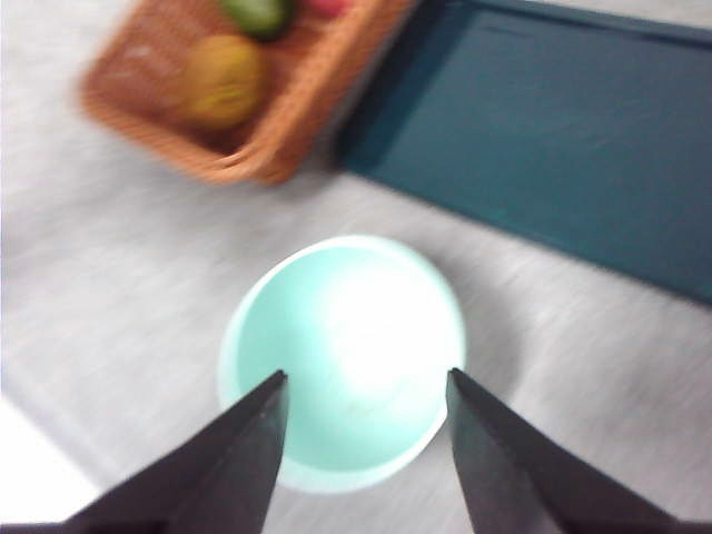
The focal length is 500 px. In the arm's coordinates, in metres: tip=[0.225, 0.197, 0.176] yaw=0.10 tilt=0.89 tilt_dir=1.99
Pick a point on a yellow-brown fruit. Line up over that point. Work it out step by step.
Yellow-brown fruit: at (225, 78)
Going straight down, the gripper lands at: (474, 453)
Error right in the picture ≈ -0.141 m
Error up in the picture ≈ 0.245 m
Picture right, in the arm's axes = (cos(yaw), sin(yaw)) = (cos(0.10), sin(0.10)) = (0.995, 0.100)
Picture up, in the arm's axes = (-sin(yaw), cos(yaw)) = (-0.100, 0.995)
Move = error right * picture right + error up * picture up = -0.141 * (0.995, 0.100) + 0.245 * (-0.100, 0.995) = (-0.165, 0.230) m
Goal = tip + move = (0.225, 0.197) + (-0.165, 0.230) = (0.060, 0.427) m
Distance to move = sqrt((-0.165)^2 + 0.230^2) = 0.283 m
Lined up before the move (within 0.02 m)? 0.283 >= 0.02, so no
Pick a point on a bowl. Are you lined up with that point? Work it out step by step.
Bowl: at (344, 356)
Going straight down, the gripper lands at: (474, 453)
Error right in the picture ≈ -0.071 m
Error up in the picture ≈ 0.054 m
Picture right, in the arm's axes = (cos(yaw), sin(yaw)) = (cos(0.10), sin(0.10)) = (0.995, 0.100)
Picture up, in the arm's axes = (-sin(yaw), cos(yaw)) = (-0.100, 0.995)
Move = error right * picture right + error up * picture up = -0.071 * (0.995, 0.100) + 0.054 * (-0.100, 0.995) = (-0.076, 0.047) m
Goal = tip + move = (0.225, 0.197) + (-0.076, 0.047) = (0.149, 0.244) m
Distance to move = sqrt((-0.076)^2 + 0.047^2) = 0.089 m
Lined up (within 0.02 m)? 0.089 >= 0.02, so no
